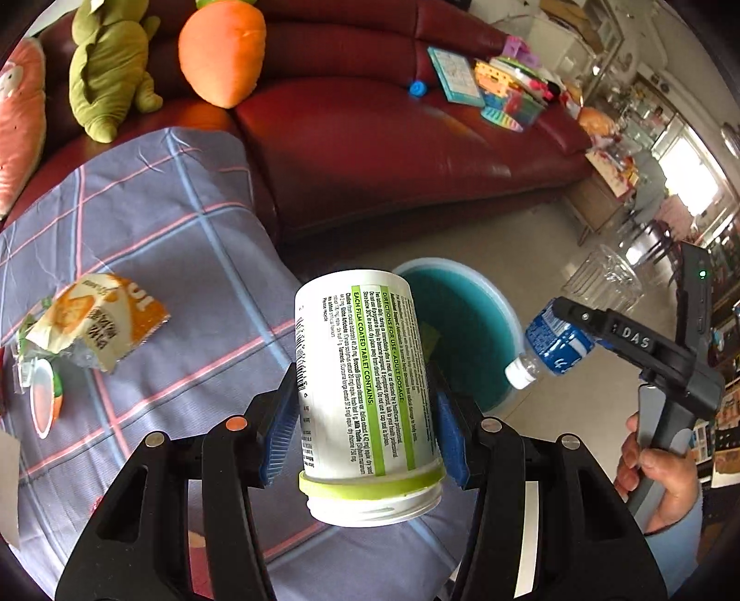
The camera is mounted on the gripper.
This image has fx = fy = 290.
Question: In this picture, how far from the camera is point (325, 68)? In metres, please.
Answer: It's roughly 0.687 metres from the lens.

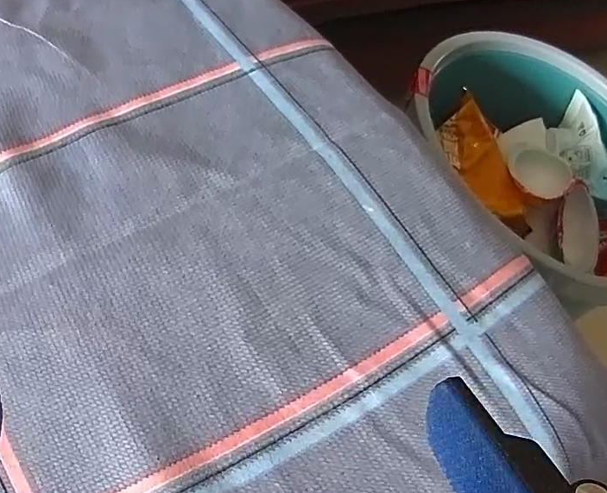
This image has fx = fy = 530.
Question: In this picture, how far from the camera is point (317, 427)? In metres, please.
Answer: It's roughly 0.170 metres from the lens.

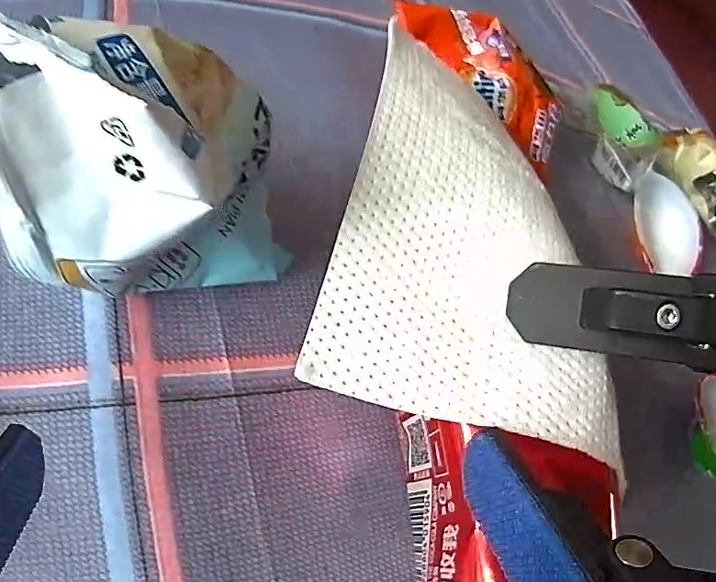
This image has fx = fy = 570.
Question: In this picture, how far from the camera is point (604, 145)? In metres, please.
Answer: It's roughly 0.278 metres from the lens.

